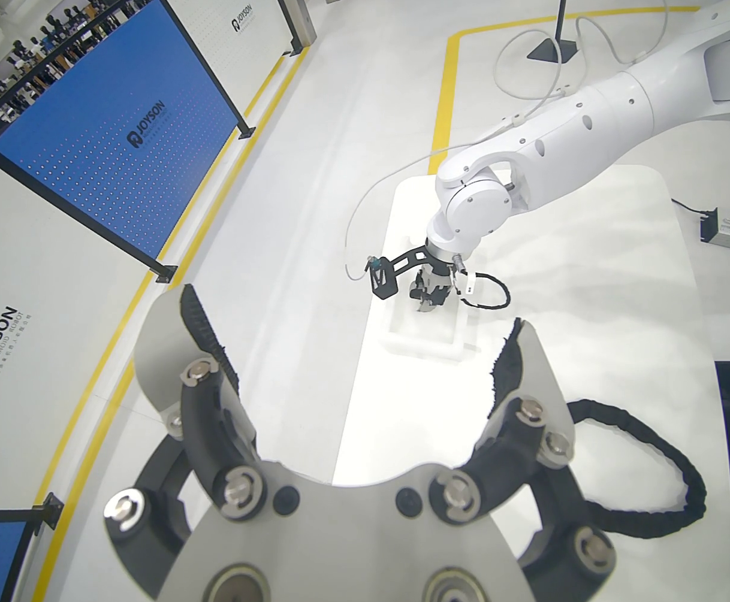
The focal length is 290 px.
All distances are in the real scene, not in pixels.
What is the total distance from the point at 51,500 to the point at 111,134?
2.051 metres

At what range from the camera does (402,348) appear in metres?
0.588

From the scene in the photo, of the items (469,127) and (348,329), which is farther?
(469,127)

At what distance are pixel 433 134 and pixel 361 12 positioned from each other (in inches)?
107.48

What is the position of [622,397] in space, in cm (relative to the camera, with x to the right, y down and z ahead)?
(41.3, 15.5, 45.6)

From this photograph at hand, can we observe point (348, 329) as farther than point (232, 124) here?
No

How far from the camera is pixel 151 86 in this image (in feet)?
5.431

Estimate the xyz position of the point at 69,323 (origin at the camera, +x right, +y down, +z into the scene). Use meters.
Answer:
(-1.690, 0.131, 1.471)

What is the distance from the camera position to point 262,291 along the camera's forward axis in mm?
1585

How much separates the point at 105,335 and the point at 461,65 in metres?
3.123

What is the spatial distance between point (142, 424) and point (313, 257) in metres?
1.258

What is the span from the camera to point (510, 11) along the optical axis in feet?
7.439

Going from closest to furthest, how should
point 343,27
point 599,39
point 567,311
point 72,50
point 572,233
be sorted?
point 567,311
point 572,233
point 72,50
point 599,39
point 343,27

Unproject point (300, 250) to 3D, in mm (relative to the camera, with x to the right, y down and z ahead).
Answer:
(-375, -293, 1654)

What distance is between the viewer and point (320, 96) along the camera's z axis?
2.447 m

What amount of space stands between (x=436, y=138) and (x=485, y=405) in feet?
5.788

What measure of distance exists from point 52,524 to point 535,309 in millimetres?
2370

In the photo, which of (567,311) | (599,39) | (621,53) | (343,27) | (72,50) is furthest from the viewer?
(343,27)

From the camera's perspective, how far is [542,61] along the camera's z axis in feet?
6.107

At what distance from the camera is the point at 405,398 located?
54.4 centimetres

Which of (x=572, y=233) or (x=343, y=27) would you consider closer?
(x=572, y=233)

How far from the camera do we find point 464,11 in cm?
247.1

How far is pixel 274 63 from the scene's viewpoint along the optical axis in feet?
9.168
